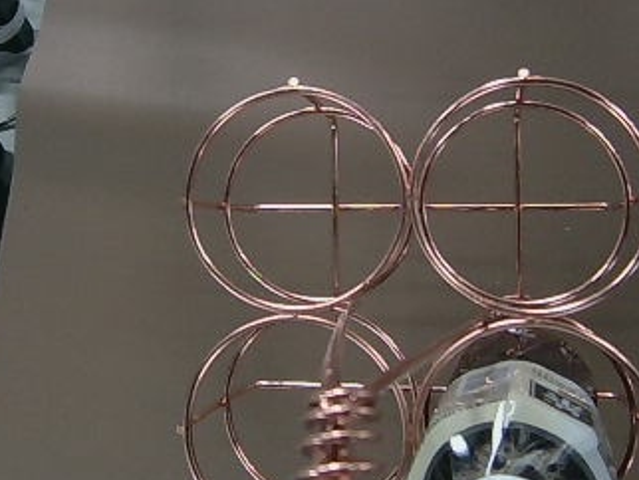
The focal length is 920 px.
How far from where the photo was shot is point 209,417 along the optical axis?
55.9cm

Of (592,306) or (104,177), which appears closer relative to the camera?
(592,306)

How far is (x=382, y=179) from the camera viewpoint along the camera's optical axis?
0.542 m

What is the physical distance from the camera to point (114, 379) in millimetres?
571

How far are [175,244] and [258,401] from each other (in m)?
0.107

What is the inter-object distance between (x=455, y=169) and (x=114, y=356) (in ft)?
0.777

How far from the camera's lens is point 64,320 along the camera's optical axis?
0.579m

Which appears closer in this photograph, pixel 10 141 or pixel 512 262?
pixel 512 262

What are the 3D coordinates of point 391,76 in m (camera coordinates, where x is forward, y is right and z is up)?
(0.543, 0.043, 0.097)

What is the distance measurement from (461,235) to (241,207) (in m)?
0.130

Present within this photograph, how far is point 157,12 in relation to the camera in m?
0.574

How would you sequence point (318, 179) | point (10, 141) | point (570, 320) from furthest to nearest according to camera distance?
1. point (10, 141)
2. point (318, 179)
3. point (570, 320)

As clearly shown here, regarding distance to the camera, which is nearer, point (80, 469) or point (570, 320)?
point (570, 320)

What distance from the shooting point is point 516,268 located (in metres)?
0.525

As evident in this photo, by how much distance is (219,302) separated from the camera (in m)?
0.559

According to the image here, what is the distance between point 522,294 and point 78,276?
10.65 inches

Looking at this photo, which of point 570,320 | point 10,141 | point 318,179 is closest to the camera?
point 570,320

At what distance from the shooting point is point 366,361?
539 mm

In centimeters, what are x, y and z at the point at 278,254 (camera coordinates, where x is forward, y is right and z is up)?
(55.3, -2.4, -0.9)

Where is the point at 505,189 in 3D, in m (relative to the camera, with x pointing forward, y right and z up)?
(0.529, 0.105, 0.029)

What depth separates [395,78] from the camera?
54.3 cm

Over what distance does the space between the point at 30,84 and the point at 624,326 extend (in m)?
0.389

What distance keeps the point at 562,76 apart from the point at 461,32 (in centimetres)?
6.2
